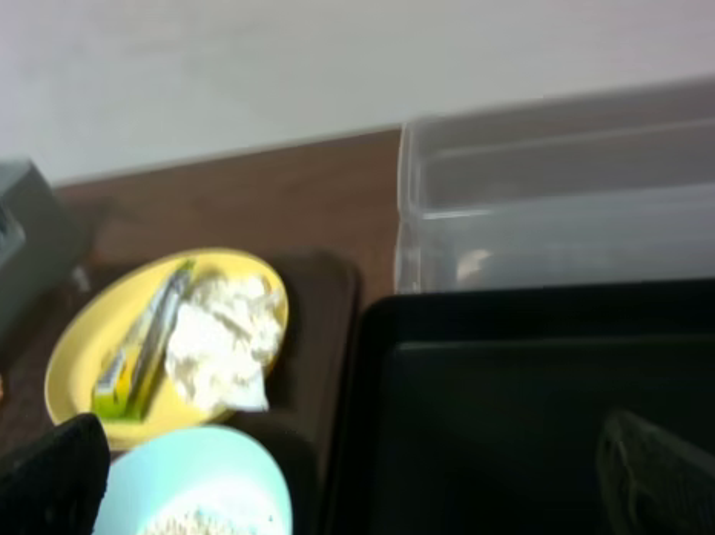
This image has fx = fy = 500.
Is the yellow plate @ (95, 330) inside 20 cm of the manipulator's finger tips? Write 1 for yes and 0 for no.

0

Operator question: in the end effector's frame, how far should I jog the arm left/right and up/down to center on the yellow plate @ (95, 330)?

Left 8.0 in and down 5.5 in

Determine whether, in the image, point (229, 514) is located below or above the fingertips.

Below

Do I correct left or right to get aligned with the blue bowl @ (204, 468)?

Left

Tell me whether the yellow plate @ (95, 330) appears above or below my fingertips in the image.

Above

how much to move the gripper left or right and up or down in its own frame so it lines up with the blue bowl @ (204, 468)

Left 3.1 in and down 5.7 in

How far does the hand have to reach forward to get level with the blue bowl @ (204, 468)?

5.4 in

